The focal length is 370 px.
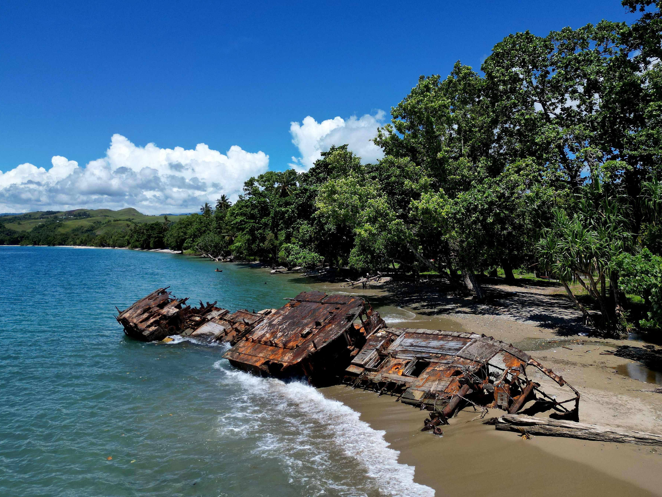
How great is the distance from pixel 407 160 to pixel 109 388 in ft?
68.9

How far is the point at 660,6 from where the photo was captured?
1514cm

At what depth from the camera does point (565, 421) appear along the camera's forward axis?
7655mm

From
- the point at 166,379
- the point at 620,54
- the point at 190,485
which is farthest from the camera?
the point at 620,54

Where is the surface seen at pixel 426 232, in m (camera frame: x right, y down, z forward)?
(6.39, -1.09, 24.69)

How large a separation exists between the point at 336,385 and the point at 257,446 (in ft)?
13.8

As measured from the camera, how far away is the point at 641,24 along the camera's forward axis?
16.2 metres

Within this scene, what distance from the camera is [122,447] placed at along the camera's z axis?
9.13 metres

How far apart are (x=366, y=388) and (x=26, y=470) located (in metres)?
8.65

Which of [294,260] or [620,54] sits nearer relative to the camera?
[620,54]

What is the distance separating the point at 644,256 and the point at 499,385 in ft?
26.3

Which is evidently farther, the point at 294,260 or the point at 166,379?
the point at 294,260

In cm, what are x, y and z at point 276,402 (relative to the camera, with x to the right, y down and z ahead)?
(-164, 469, 1132)

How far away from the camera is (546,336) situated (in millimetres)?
16205

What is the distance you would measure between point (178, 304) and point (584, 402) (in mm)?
18713

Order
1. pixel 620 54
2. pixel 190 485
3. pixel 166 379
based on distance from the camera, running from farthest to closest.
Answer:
pixel 620 54 > pixel 166 379 > pixel 190 485

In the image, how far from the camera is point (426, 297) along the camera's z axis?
91.9 ft

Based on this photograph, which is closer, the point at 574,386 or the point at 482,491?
the point at 482,491

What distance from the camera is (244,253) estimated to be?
193 ft

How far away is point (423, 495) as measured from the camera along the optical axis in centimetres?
659

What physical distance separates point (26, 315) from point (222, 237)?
50860mm

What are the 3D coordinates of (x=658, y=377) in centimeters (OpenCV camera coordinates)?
(992, 391, 1102)

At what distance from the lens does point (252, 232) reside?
181 feet
